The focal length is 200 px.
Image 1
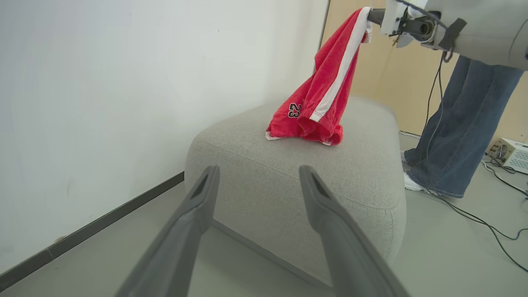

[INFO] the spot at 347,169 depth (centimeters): 42.2
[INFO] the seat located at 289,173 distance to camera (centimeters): 43.4
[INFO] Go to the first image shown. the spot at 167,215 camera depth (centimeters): 73.2
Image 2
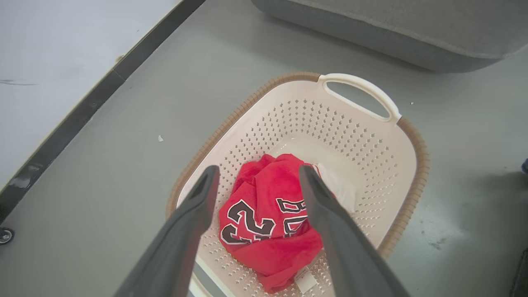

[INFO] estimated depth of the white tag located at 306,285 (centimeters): 27.0
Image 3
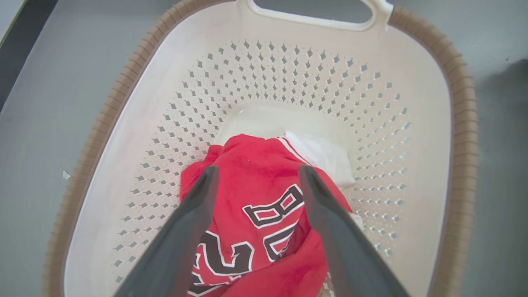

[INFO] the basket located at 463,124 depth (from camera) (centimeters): 11.2
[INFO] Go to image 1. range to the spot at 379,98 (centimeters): 170.2
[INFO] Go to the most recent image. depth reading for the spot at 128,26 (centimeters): 43.7
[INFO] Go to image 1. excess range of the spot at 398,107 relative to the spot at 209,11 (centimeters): 95.9
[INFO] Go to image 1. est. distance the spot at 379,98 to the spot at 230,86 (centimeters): 139.2
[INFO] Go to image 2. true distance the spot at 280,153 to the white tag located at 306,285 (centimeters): 22.5
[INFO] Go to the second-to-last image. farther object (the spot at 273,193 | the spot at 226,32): spot at 226,32
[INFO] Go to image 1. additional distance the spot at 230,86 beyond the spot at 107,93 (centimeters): 41.2
